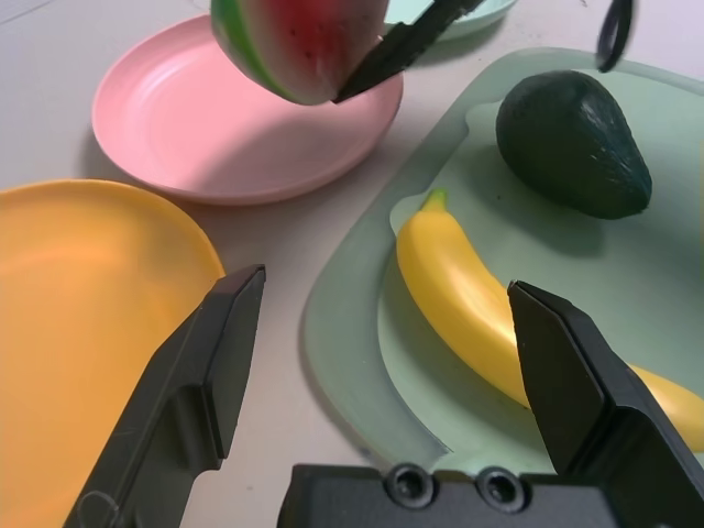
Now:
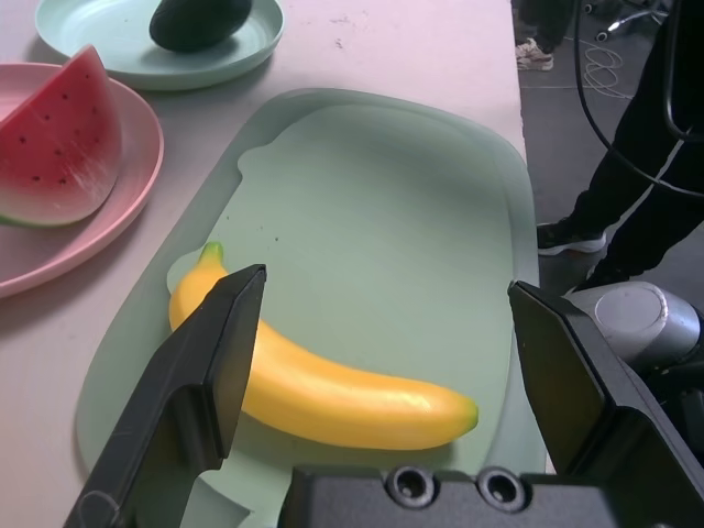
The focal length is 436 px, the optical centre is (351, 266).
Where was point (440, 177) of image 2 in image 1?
[696, 161]
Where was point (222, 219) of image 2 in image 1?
[445, 169]
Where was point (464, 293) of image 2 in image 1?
out of view
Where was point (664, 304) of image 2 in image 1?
out of view
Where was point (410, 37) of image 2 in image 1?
out of view
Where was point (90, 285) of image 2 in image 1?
[321, 210]
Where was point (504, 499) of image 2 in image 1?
on the gripper
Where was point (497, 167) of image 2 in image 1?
out of view
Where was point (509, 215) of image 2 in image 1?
out of view
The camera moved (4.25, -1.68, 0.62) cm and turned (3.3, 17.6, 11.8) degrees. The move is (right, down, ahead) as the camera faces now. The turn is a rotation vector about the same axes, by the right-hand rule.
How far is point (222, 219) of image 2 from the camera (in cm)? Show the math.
Match in image 1: (445, 169)
Lens distortion: small
Corrected for the turn = (445, 169) rotated by (-3.3, -17.6, -11.8) degrees = (291, 193)
Parallax in x = 291 − 222 = 69 px
Pixels from centre = 291 − 351 = -60 px
Depth = (focal length × move right − pixels from centre × move ahead) ÷ parallax = (436 × 4.25 − (-60) × 0.62) ÷ 69 = (1853 − (-37.2)) ÷ 69 = 1890.2 ÷ 69 = 27.4 cm
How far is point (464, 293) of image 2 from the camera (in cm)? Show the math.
Match in image 1: out of view, so can't triangulate
Depth ≈ 25.0 cm
